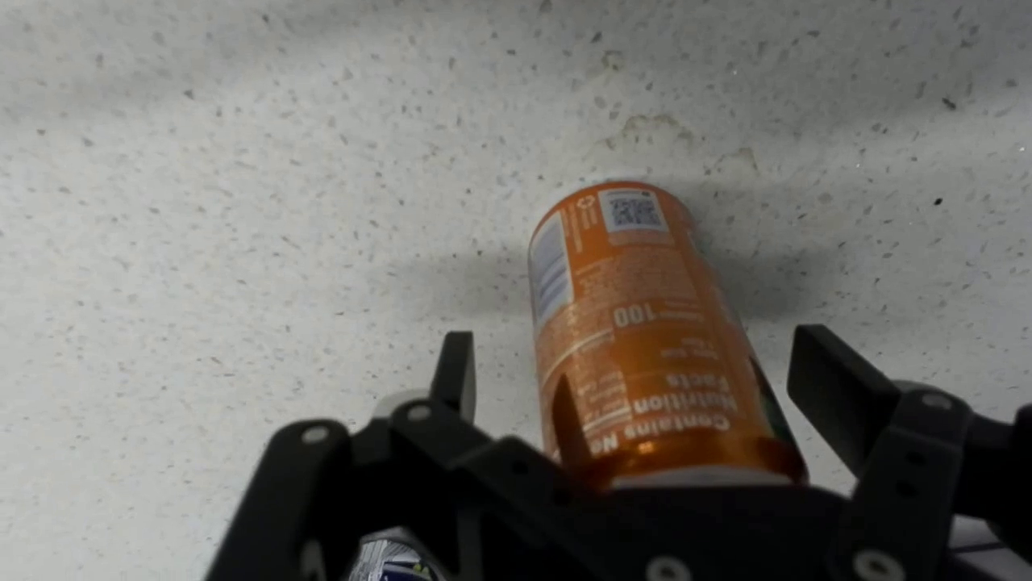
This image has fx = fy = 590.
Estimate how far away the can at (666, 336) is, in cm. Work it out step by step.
Real size ≈ 5.3 cm
Edge pixels: (534, 347), (742, 330)
Size in the image = √((742 − 534)² + (347 − 330)²) = 209 px
Depth = focal length × real size ÷ size in the image = 590 × 5.3 ÷ 209 = 15.0 cm
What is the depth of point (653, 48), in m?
0.154
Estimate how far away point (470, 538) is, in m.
0.099
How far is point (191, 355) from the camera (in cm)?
22.1
